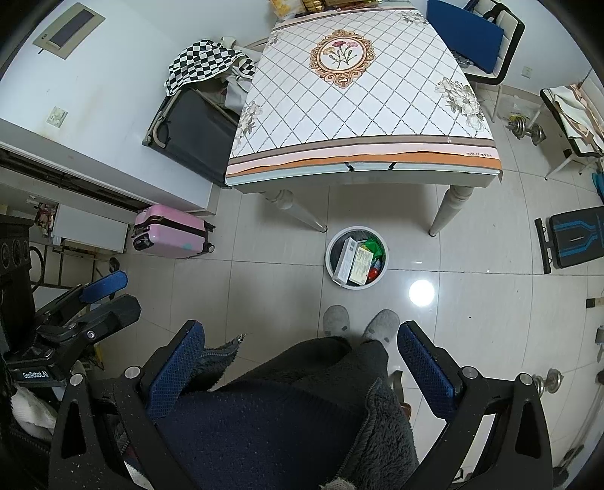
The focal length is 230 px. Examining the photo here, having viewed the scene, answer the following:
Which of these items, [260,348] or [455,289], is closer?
[455,289]

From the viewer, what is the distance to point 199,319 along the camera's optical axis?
1.418 meters

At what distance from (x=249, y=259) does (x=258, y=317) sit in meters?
0.340

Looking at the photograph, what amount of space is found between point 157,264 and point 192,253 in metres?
0.566

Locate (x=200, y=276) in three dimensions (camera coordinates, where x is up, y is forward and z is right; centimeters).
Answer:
(-13.9, 146.2, -66.5)

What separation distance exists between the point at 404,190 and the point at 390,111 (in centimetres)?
71.5

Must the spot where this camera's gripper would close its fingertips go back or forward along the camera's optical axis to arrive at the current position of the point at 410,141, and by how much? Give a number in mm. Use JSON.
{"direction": "forward", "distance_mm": 278}

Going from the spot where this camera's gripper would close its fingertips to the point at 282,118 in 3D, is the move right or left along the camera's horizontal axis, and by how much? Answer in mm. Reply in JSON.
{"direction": "left", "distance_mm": 47}

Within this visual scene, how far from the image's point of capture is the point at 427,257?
38.80 inches

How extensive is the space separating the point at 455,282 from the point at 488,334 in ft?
1.101

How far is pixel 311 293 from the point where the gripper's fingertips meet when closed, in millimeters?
1054

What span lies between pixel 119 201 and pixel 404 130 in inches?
92.88

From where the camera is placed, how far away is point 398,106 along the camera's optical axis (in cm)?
42.6

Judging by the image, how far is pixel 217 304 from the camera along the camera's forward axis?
1.376 m

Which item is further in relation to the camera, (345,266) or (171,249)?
(171,249)

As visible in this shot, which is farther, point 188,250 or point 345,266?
point 188,250

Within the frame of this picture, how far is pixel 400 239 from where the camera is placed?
3.436 feet

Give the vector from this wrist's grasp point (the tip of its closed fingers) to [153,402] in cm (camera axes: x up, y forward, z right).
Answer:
(-1.6, -7.0, -5.3)

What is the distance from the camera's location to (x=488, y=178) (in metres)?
0.355

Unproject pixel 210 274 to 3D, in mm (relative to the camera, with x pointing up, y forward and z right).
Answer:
(-119, 1431, -573)

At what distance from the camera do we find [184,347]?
0.287 feet

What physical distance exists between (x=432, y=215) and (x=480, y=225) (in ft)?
0.894

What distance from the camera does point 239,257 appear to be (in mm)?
1363

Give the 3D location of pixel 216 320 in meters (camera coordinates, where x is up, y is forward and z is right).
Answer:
(-0.409, 1.364, -0.525)

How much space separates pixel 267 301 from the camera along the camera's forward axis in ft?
4.107
